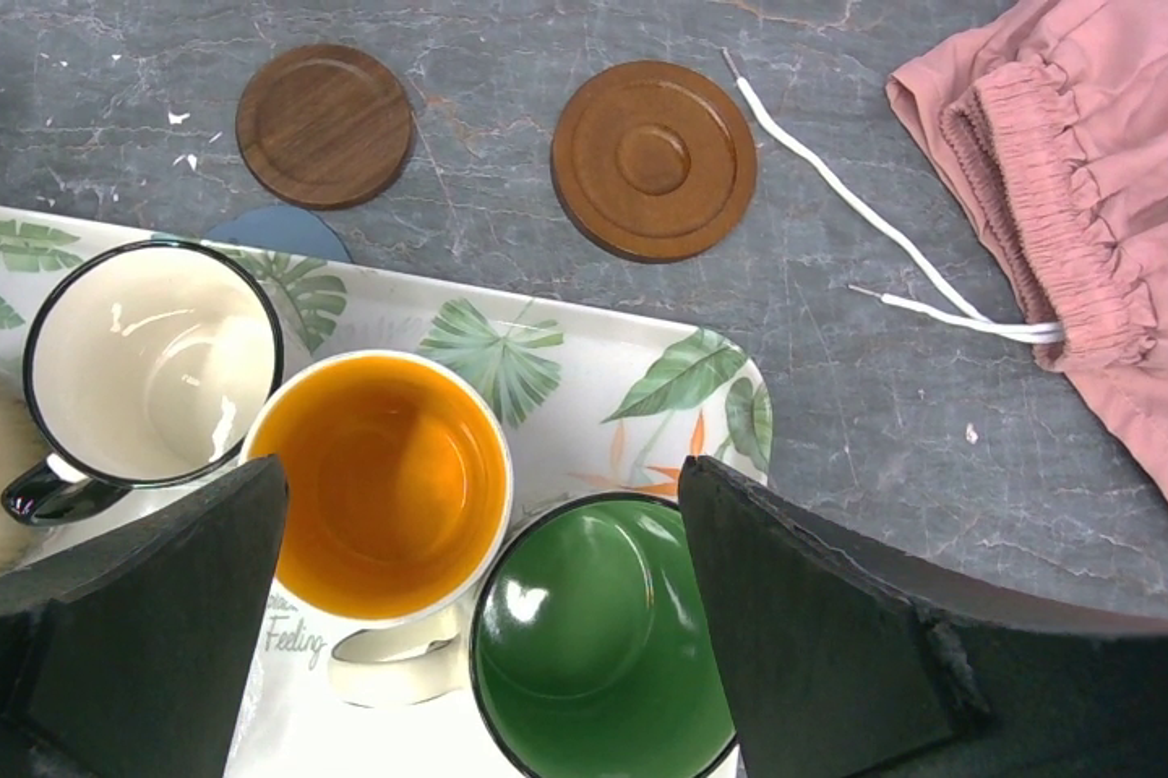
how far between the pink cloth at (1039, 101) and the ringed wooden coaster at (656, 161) 19.0 centimeters
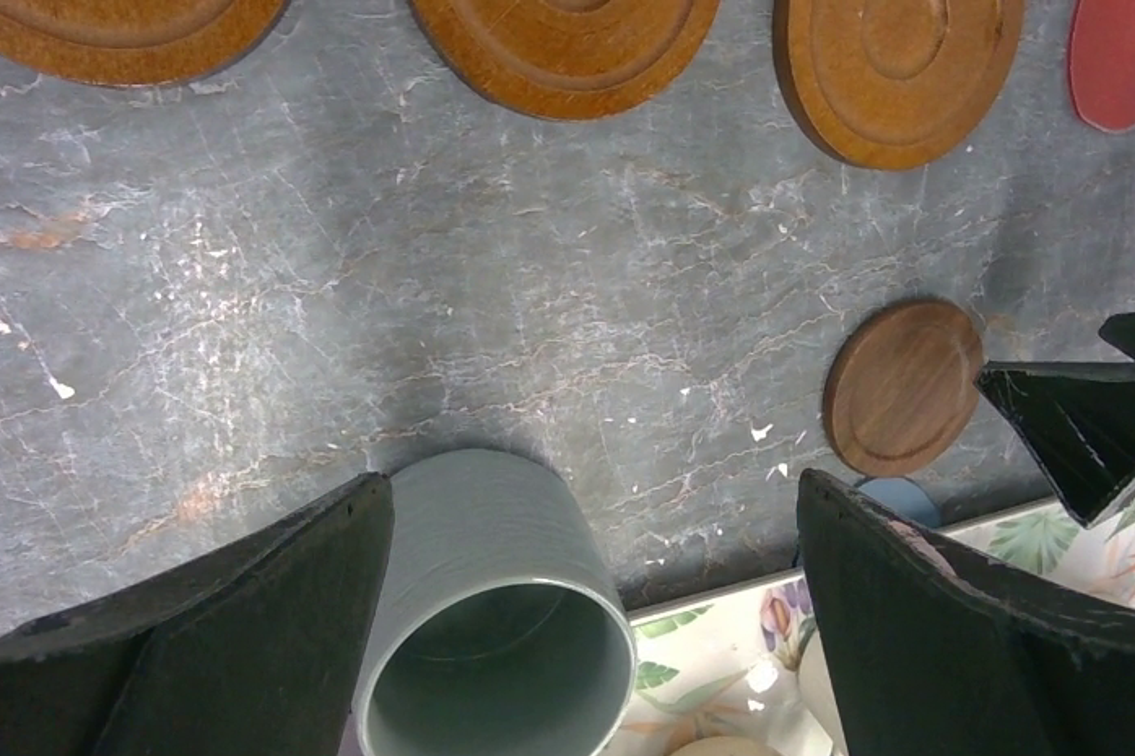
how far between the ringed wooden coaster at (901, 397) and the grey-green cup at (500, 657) 22.0 centimeters
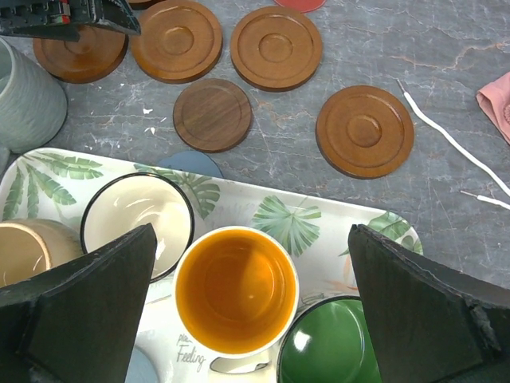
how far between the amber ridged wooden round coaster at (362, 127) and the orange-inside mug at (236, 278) 21.9 centimeters
